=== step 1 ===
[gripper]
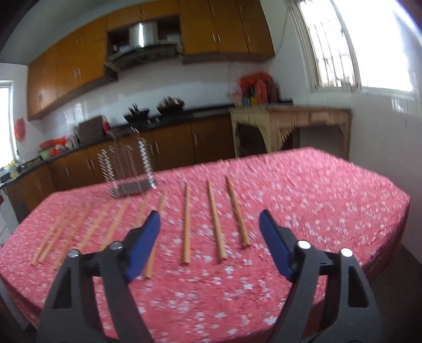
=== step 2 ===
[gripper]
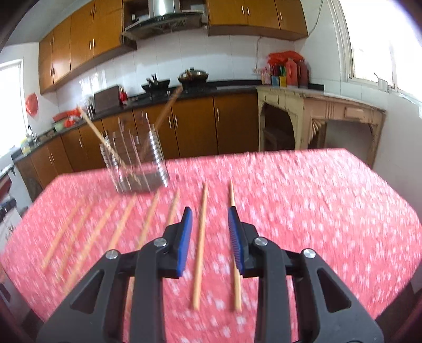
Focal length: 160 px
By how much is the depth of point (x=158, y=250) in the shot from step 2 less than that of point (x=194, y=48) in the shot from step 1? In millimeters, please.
1321 mm
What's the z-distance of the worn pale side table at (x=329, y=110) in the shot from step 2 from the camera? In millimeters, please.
607 mm
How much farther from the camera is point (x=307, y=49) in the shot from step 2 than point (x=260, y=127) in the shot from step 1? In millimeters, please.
315 mm
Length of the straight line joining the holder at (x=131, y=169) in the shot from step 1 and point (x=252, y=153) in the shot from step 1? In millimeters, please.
995 mm
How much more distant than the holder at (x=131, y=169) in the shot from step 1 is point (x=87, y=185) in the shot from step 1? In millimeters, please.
1068 mm
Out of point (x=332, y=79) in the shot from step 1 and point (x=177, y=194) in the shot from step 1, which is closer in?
point (x=177, y=194) in the shot from step 1
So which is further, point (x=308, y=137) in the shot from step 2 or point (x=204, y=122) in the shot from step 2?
point (x=204, y=122) in the shot from step 2
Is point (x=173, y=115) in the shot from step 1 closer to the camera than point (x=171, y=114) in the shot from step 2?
no
